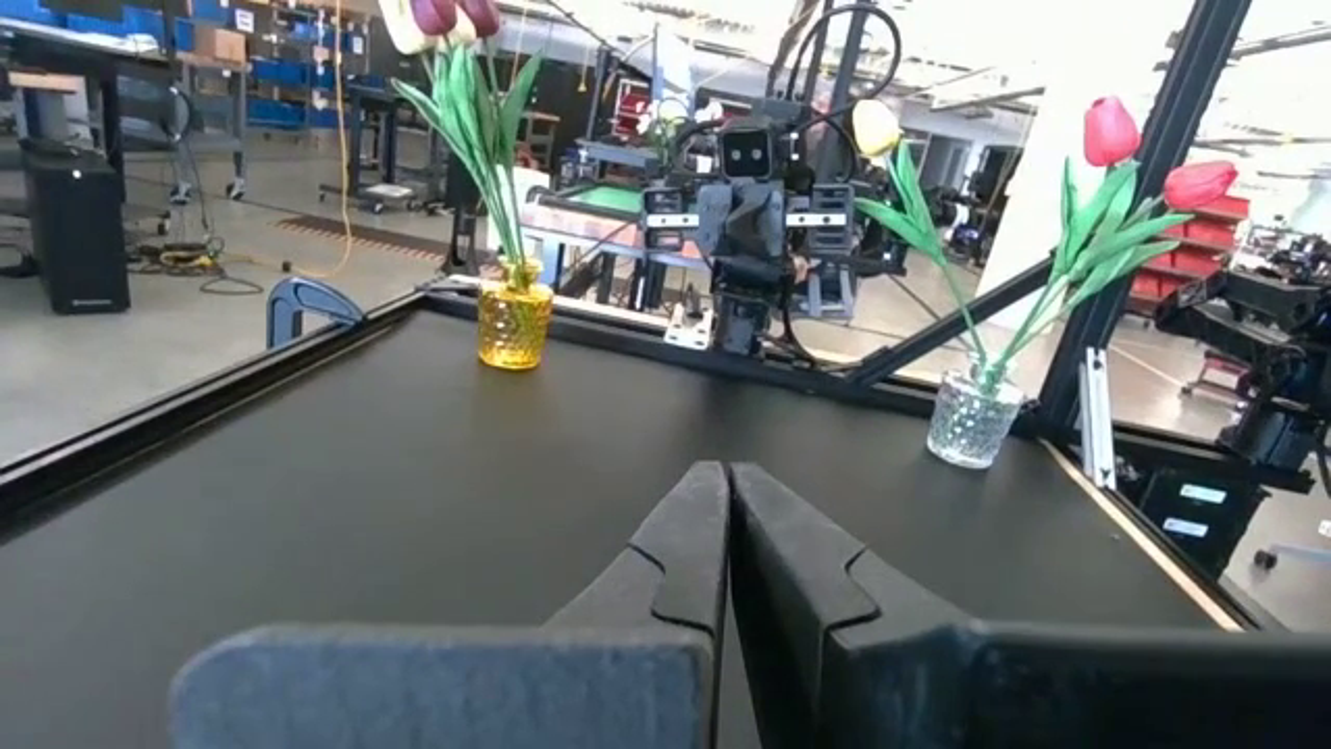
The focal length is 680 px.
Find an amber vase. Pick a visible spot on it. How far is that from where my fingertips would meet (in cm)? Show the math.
Where the fingertips would meet: pixel (732, 498), depth ≈ 11.0 cm
Amber vase: pixel (514, 298), depth ≈ 62.7 cm
Forward = object depth - fingertip depth = 62.7 - 11.0 = 51.7 cm
Right of the fingertips ≈ -15.4 cm
Down from the fingertips ≈ -9.5 cm
Distance = √(forward² + right² + down²) = √(51.7² + (-15.4)² + (-9.5)²) = 54.8 cm
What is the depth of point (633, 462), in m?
0.518
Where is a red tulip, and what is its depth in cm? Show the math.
Position in the image: (1111, 138)
Edges: (1112, 96), (1112, 165)
Apparent size = 165 - 96 = 69 px
Physical size ≈ 4.6 cm
Distance = focal length × physical size / apparent size = 680 × 4.6 / 69 = 45.3 cm
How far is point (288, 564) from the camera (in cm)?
34.4
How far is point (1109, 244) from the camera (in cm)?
55.5
